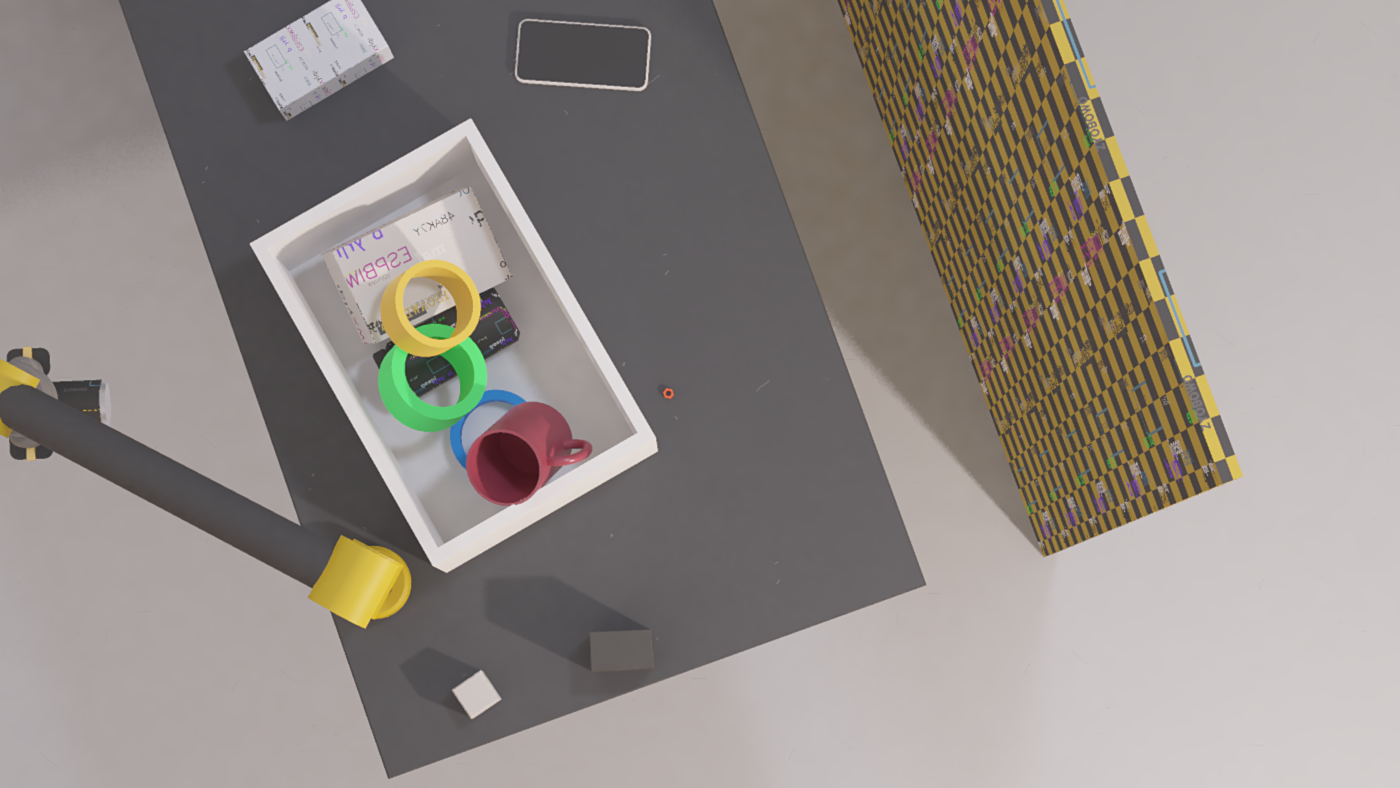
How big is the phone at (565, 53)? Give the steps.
Real size ≈ 14.2 cm
Endpoints: (517, 50), (648, 59)
Size in pixels = √((648 − 517)² + (59 − 50)²) = 131 px
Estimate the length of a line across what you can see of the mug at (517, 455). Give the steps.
Real size ≈ 11.9 cm
Endpoints: (473, 487), (565, 421)
Size in pixels = √((565 − 473)² + (487 − 421)²) = 113 px
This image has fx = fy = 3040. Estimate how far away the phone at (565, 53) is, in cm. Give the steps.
Distance = focal length × real size ÷ size in pixels = 3040 × 14.2 ÷ 131 = 329.5 cm
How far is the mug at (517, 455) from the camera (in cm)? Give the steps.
Distance = focal length × real size ÷ size in pixels = 3040 × 11.9 ÷ 113 = 320.1 cm
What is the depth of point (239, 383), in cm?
415.0
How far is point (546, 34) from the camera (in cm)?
329.6
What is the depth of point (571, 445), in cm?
313.4
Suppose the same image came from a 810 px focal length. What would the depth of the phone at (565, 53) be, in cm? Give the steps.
Distance = focal length × real size ÷ size in pixels = 810 × 14.2 ÷ 131 = 87.8 cm
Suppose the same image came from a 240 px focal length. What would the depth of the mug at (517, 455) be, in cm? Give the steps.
Distance = focal length × real size ÷ size in pixels = 240 × 11.9 ÷ 113 = 25.3 cm
